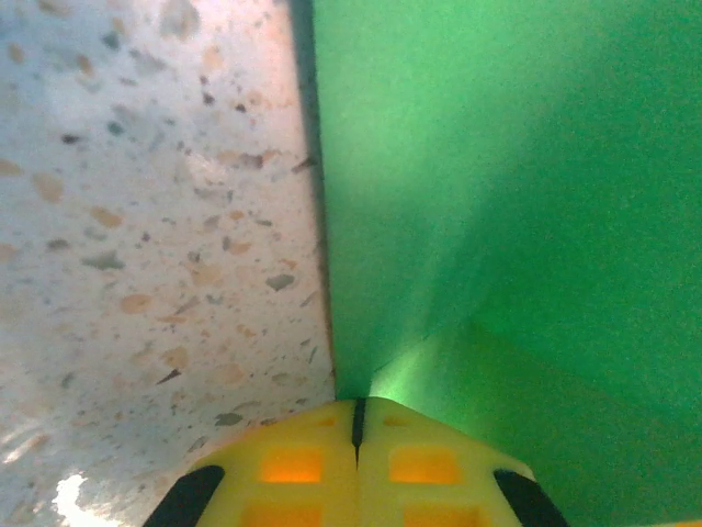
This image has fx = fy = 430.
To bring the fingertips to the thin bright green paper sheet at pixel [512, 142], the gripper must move 0.026 metres right, 0.058 metres up and 0.007 metres forward.
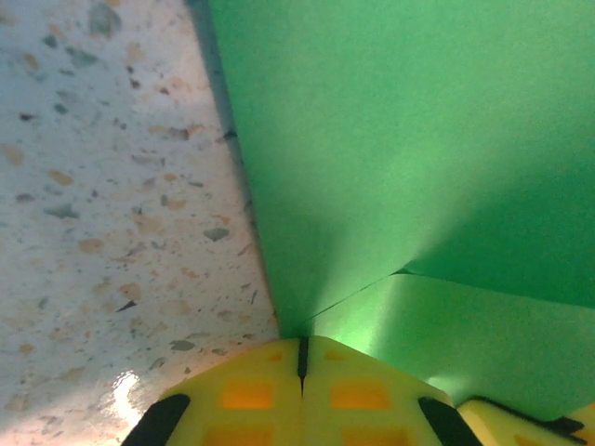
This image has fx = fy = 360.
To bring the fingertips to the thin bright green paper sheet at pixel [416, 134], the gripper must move 0.022 metres right, 0.056 metres up and 0.003 metres forward.
